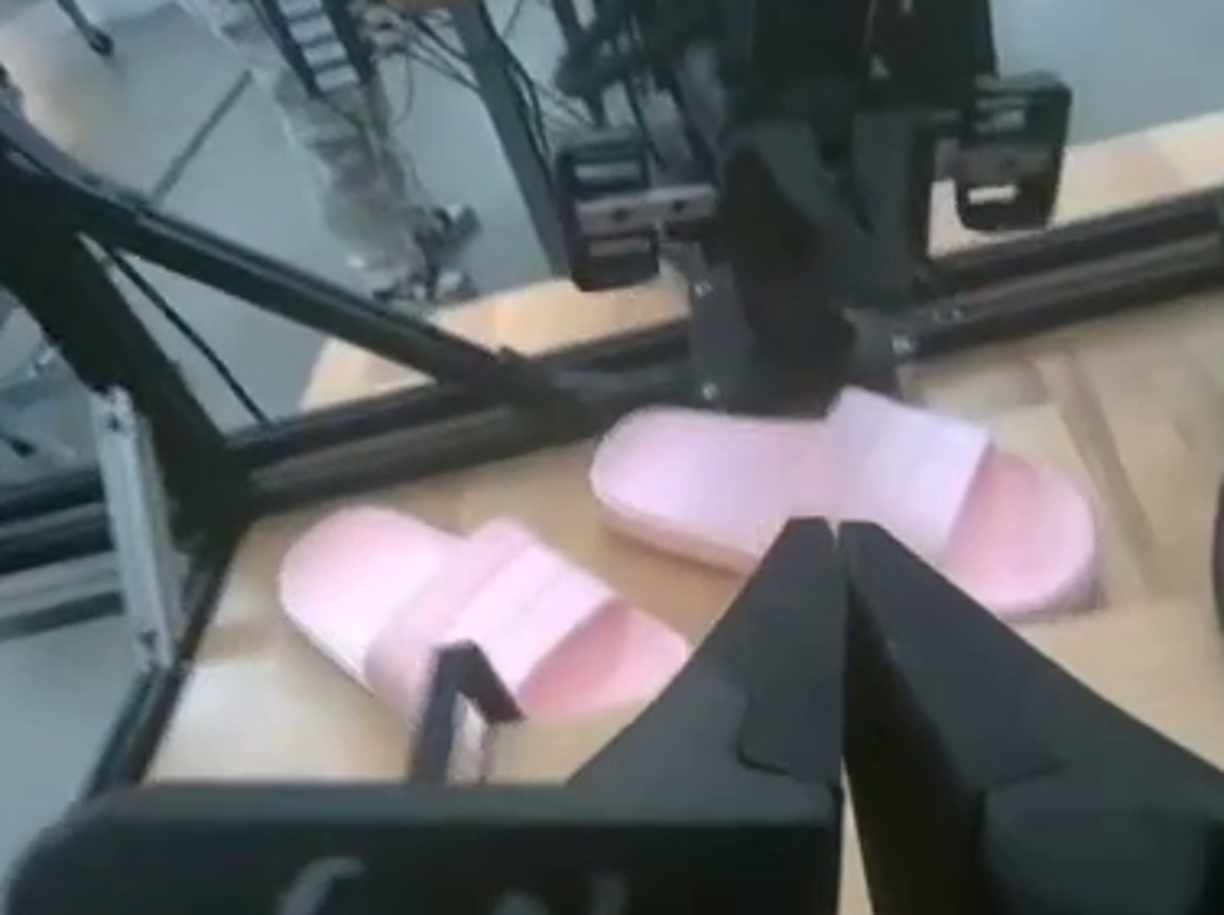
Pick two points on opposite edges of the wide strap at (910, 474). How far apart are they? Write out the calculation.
Physical size: about 6.8 cm
Endpoints: (825, 439), (966, 497)
Apparent size = sqrt((966 - 825)^2 + (497 - 439)^2) = 152 px
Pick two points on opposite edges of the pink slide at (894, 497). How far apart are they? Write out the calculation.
Physical size: about 24.4 cm
Endpoints: (603, 446), (1095, 533)
Apparent size = sqrt((1095 - 603)^2 + (533 - 446)^2) = 500 px
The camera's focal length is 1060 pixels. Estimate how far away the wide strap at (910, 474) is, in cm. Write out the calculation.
Depth = focal length * physical size / apparent size = 1060 * 6.8 / 152 = 47.4 cm
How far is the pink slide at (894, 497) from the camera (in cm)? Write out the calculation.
Depth = focal length * physical size / apparent size = 1060 * 24.4 / 500 = 51.7 cm
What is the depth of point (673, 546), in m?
0.510
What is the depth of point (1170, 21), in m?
2.765
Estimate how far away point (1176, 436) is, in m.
0.510
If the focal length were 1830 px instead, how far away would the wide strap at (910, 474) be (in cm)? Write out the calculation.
Depth = focal length * physical size / apparent size = 1830 * 6.8 / 152 = 81.9 cm
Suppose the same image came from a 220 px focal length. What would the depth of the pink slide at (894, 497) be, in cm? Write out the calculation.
Depth = focal length * physical size / apparent size = 220 * 24.4 / 500 = 10.7 cm
